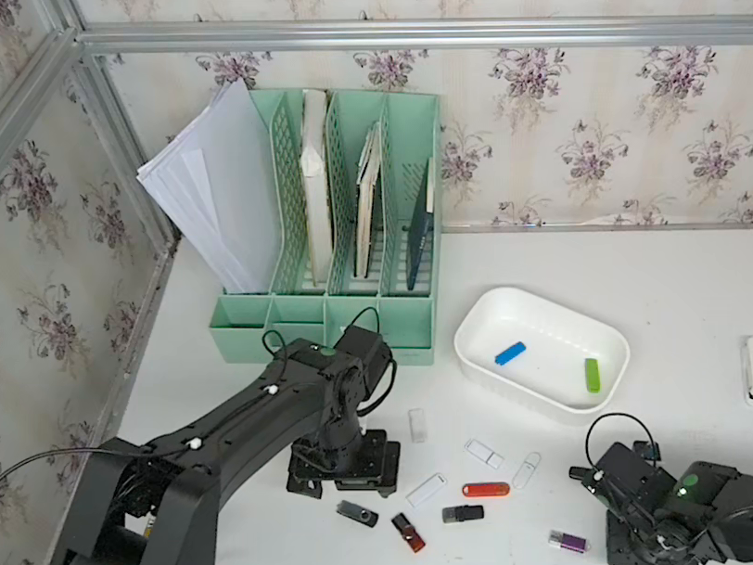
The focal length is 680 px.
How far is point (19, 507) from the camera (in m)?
0.863
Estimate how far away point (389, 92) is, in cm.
106.8
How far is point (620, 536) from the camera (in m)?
0.781
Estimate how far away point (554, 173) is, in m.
1.188
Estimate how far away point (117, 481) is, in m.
0.460
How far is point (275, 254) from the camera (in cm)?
108.6
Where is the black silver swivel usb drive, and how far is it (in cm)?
(366, 517), 88.7 cm
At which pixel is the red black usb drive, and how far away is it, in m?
(405, 527), 0.877 m
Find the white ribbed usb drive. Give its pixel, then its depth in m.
(484, 454), 0.947 m
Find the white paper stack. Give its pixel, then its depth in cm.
(220, 178), 97.7 cm
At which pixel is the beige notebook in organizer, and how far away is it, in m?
(367, 166), 1.023 m
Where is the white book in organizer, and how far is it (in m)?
(313, 160), 0.947 m
